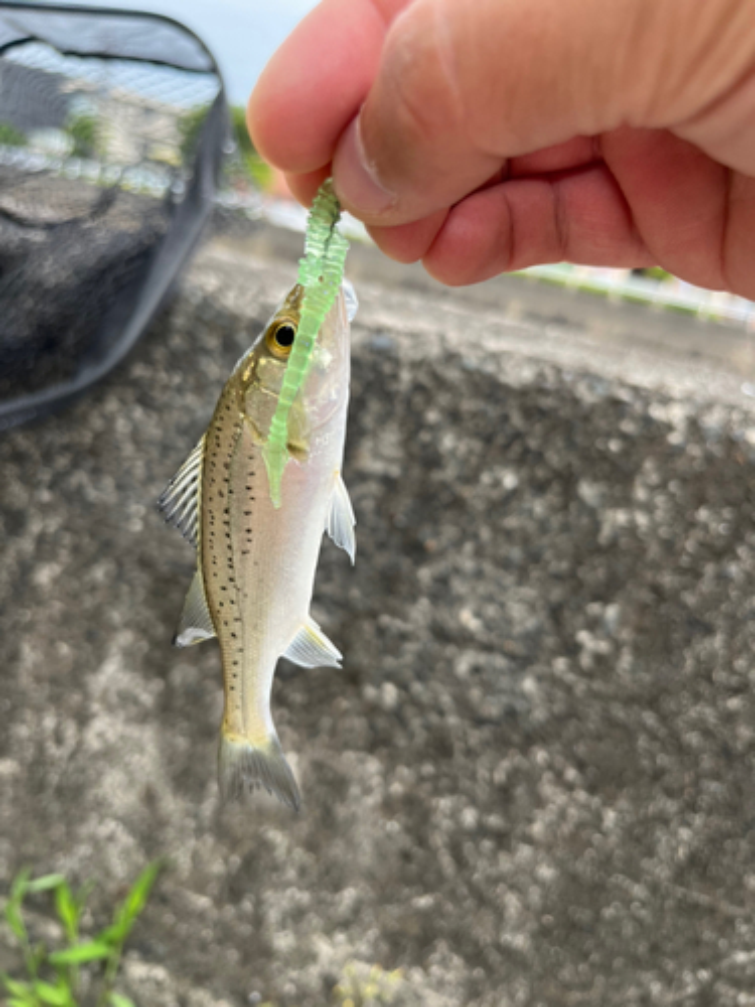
The estimated depth of the curly tail lure at (311, 321) from the camera is 14.5 cm.
The maximum extent of the curly tail lure at (311, 321) is roughly 4.7 cm.
